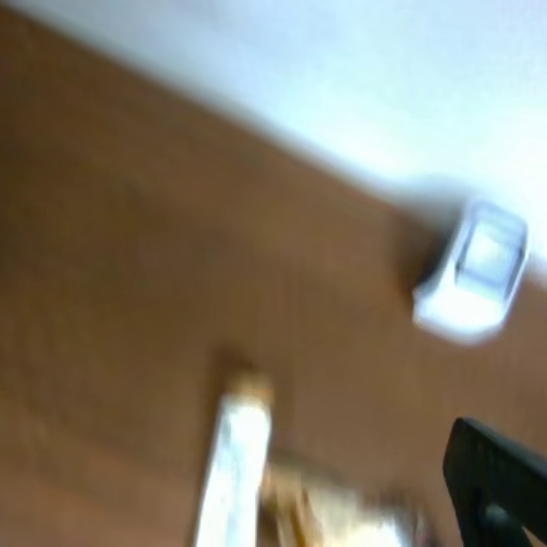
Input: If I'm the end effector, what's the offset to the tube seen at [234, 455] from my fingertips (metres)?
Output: Right: 0.027 m, down: 0.277 m, forward: 0.264 m
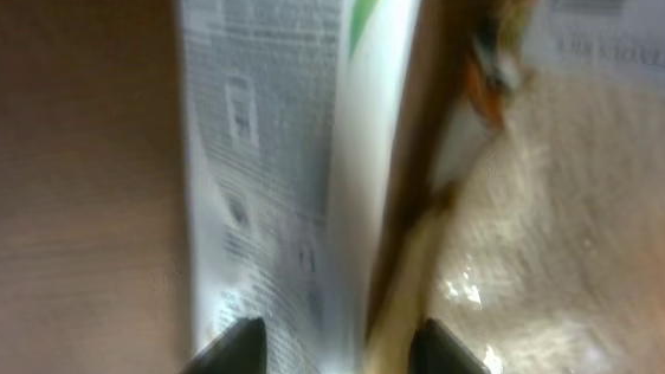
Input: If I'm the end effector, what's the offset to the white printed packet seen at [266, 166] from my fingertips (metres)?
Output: Left: 0.020 m, up: 0.030 m, forward: 0.043 m
